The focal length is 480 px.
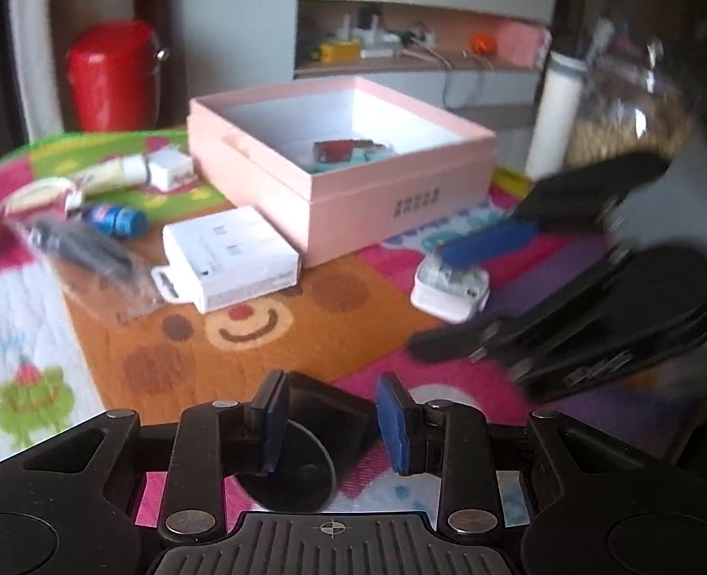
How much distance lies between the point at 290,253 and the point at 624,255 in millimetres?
193

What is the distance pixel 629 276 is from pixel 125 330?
0.258m

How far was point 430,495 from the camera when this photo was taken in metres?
0.199

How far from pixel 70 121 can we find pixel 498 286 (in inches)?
47.81

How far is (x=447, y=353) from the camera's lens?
0.682ft

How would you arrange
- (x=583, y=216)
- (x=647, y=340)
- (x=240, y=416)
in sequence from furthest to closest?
(x=583, y=216) → (x=647, y=340) → (x=240, y=416)

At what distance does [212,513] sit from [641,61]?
0.902 m

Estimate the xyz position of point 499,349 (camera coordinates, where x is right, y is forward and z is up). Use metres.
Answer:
(0.055, 0.175, -0.024)

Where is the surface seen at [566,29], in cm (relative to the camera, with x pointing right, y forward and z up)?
(144.3, 262.6, 169.1)

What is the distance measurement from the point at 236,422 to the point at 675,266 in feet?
0.511

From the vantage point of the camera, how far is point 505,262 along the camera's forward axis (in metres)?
0.353

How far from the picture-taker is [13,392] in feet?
0.671

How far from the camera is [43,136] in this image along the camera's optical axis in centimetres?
100.3

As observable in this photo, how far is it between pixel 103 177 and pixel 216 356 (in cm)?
21.8

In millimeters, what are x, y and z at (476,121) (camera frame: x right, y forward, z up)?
(652, 2356, 864)

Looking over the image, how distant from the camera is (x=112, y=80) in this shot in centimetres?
101.3

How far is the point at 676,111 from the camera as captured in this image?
638 millimetres

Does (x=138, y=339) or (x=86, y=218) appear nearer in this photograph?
(x=138, y=339)

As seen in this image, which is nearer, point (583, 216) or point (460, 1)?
point (583, 216)

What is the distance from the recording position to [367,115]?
50.2cm

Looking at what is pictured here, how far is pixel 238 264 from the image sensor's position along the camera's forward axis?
0.280 m

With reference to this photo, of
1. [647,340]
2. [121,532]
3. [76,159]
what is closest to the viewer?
[121,532]

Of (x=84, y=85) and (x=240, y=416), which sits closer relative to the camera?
(x=240, y=416)
